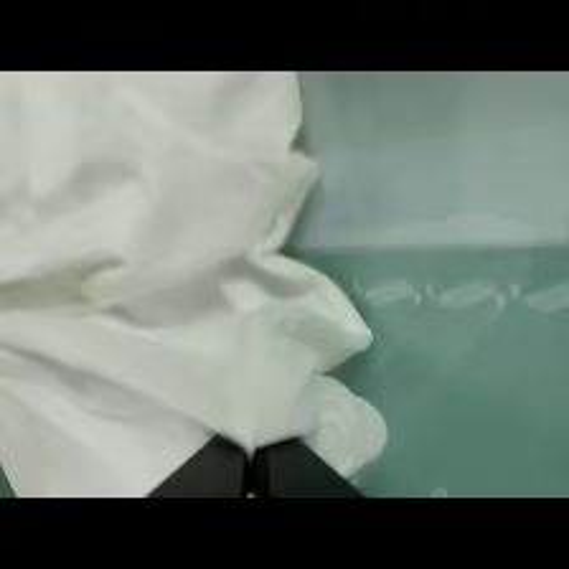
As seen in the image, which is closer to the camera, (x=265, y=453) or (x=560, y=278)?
(x=265, y=453)

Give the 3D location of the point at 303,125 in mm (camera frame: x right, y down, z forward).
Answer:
(27, -90, 274)

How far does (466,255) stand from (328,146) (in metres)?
0.079

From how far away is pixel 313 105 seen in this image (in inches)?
10.55

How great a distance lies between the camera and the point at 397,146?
252 millimetres

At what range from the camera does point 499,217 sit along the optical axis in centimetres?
23.8

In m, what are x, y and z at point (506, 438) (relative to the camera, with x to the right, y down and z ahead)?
(0.117, 0.055, 0.263)

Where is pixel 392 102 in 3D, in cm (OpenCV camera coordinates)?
(6.2, -9.1, 24.8)

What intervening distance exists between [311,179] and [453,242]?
0.072 metres

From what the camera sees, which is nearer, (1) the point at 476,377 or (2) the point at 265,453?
(2) the point at 265,453

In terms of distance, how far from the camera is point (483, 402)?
264mm

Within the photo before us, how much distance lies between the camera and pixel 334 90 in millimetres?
260

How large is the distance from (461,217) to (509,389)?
3.11 inches

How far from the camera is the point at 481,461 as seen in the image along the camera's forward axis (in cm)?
27.3

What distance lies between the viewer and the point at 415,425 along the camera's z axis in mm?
286

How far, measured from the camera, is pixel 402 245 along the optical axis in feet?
0.864

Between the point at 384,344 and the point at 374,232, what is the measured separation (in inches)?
2.15

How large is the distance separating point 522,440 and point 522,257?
0.271 feet

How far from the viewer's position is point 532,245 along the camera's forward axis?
0.234 m

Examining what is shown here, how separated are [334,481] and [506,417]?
0.154 meters

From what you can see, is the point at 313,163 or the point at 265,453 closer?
the point at 265,453
